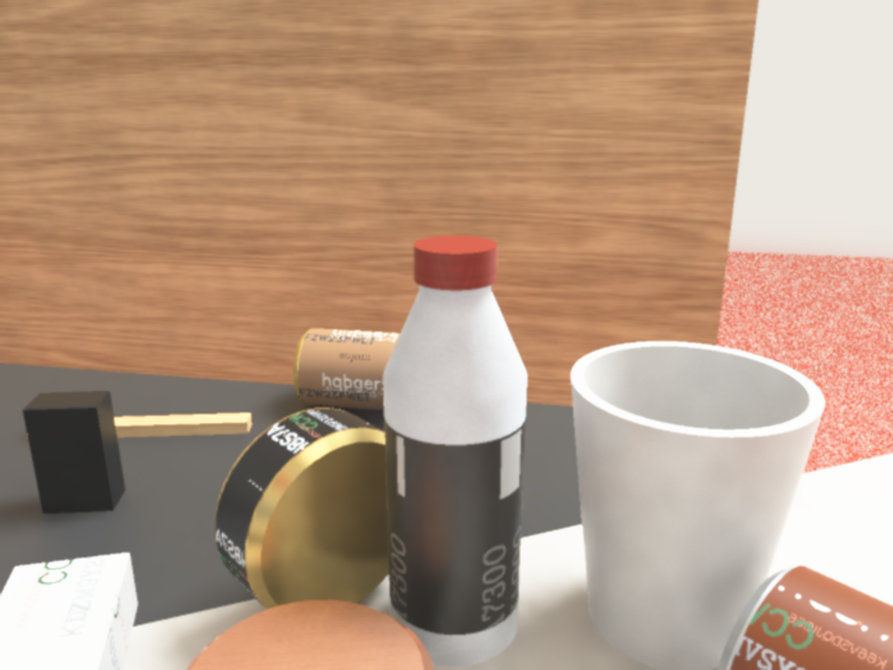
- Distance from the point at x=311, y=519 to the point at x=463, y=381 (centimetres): 9 centimeters
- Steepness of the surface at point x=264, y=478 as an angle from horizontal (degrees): 44°
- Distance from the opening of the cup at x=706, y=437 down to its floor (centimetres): 10 centimeters
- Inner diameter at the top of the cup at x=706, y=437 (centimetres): 8 centimeters
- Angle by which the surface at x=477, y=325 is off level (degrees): 66°
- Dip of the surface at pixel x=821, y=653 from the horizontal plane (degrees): 35°
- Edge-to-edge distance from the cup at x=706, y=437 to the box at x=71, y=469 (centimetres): 24 centimeters
